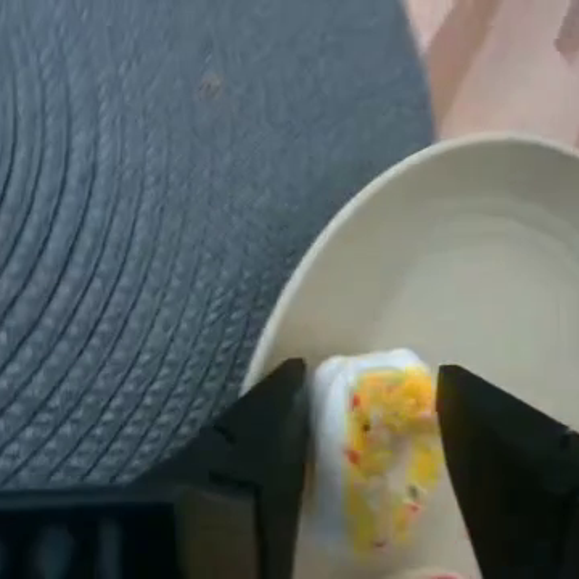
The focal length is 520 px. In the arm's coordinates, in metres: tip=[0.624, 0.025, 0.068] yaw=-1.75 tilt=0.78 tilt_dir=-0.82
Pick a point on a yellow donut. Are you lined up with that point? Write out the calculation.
Yellow donut: at (377, 438)
Spot straight below the gripper: (380, 386)
Error right in the image: about -0.007 m
Error up in the image: about -0.010 m
Image right, in the arm's axes = (cos(yaw), sin(yaw)) = (cos(-1.75), sin(-1.75)) = (-0.178, -0.984)
Image up, in the arm's axes = (-sin(yaw), cos(yaw)) = (0.984, -0.178)
Move = error right * image right + error up * image up = -0.007 * (-0.178, -0.984) + (-0.010) * (0.984, -0.178) = (-0.009, 0.009) m
Goal = tip + move = (0.624, 0.025) + (-0.009, 0.009) = (0.615, 0.034) m
Length of the move = sqrt((-0.009)^2 + 0.009^2) = 0.013 m
Lined up (within 0.02 m)? 0.013 < 0.02, so yes
